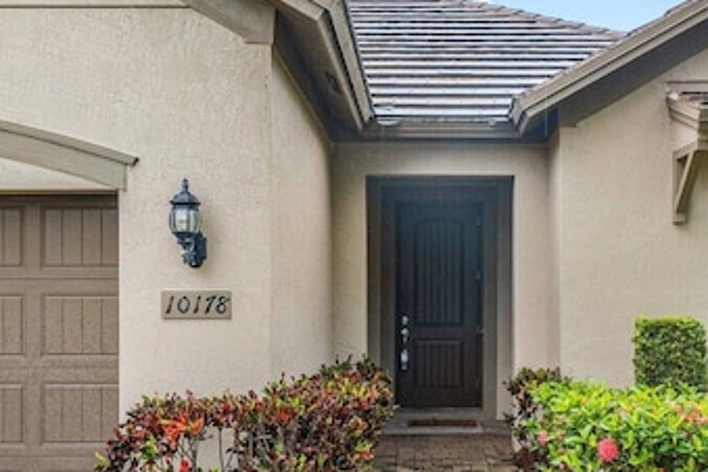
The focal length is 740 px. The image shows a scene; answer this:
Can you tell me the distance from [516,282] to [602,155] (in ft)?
6.30

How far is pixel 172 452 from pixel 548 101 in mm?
4997

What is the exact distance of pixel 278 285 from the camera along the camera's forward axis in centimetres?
590

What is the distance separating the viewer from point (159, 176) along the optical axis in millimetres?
5675

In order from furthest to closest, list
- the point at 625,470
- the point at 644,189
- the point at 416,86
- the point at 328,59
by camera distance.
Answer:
1. the point at 416,86
2. the point at 644,189
3. the point at 328,59
4. the point at 625,470

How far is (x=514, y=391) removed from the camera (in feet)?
25.7

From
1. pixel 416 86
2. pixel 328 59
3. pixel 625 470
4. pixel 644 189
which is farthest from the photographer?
pixel 416 86

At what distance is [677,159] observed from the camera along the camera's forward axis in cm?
763

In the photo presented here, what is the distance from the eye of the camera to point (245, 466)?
4.89 m

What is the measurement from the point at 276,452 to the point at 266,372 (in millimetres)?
814

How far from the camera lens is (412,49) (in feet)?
34.9

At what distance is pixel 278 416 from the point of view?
16.5ft

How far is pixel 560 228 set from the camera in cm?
787

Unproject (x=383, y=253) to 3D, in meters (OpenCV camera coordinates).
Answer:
(0.42, 0.25, 10.13)

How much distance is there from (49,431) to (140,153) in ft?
7.44

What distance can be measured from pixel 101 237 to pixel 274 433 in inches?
83.9

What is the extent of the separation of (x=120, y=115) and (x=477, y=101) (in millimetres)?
4674

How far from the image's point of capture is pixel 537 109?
7.59 meters

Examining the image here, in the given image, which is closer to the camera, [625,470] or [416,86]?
[625,470]

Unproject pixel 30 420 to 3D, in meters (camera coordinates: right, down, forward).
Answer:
(-2.47, 1.43, 6.00)

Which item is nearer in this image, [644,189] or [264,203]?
[264,203]

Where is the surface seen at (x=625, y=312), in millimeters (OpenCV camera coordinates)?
(2968, 833, 7757)

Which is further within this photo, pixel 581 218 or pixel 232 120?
pixel 581 218
